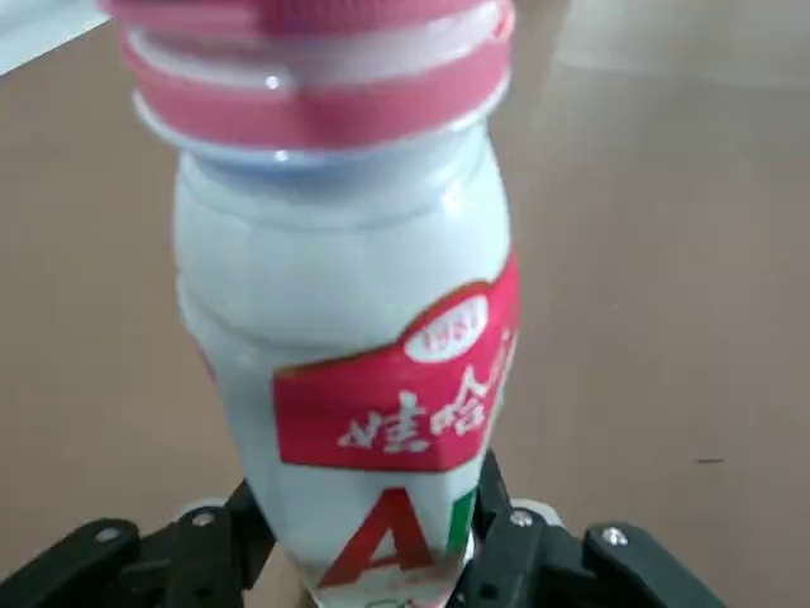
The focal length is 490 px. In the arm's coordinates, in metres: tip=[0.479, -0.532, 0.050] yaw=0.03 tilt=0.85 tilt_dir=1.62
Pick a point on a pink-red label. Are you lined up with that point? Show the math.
Pink-red label: at (405, 405)
Spot straight below the gripper: (392, 523)
Offset right in the picture: about 0.013 m
Offset up in the picture: about -0.031 m (measured in the arm's xy plane; from this camera angle, the point appears above the landing spot)
Picture right, in the arm's axes = (cos(yaw), sin(yaw)) = (cos(0.03), sin(0.03)) = (1.000, 0.030)
Picture up, in the arm's axes = (-sin(yaw), cos(yaw)) = (-0.030, 1.000)
Move = offset right * picture right + offset up * picture up = 0.013 * (1.000, 0.030) + (-0.031) * (-0.030, 1.000) = (0.014, -0.031) m
Goal = tip + move = (0.479, -0.532) + (0.014, -0.031) = (0.493, -0.563) m
Distance to move = sqrt(0.014^2 + (-0.031)^2) = 0.034 m
Lined up (within 0.02 m)? 0.034 >= 0.02, so no
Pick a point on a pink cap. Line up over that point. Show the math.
Pink cap: at (310, 65)
Spot straight below the gripper: (392, 523)
Offset right in the picture: about 0.005 m (measured in the arm's xy plane; from this camera angle, the point appears left of the landing spot)
Offset up in the picture: about -0.018 m (measured in the arm's xy plane; from this camera angle, the point appears above the landing spot)
Picture right, in the arm's axes = (cos(yaw), sin(yaw)) = (cos(0.03), sin(0.03)) = (1.000, 0.030)
Picture up, in the arm's axes = (-sin(yaw), cos(yaw)) = (-0.030, 1.000)
Move = offset right * picture right + offset up * picture up = 0.005 * (1.000, 0.030) + (-0.018) * (-0.030, 1.000) = (0.006, -0.018) m
Goal = tip + move = (0.479, -0.532) + (0.006, -0.018) = (0.485, -0.550) m
Distance to move = sqrt(0.006^2 + (-0.018)^2) = 0.019 m
Already lined up (within 0.02 m)? 0.019 < 0.02, so yes
